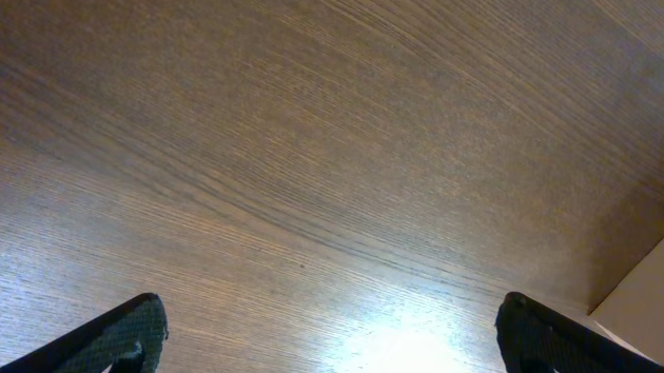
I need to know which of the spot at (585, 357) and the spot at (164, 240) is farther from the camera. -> the spot at (164, 240)
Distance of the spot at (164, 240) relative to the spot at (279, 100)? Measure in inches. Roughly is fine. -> 5 inches
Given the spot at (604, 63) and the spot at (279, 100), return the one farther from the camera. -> the spot at (604, 63)
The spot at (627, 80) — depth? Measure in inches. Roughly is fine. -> 12 inches
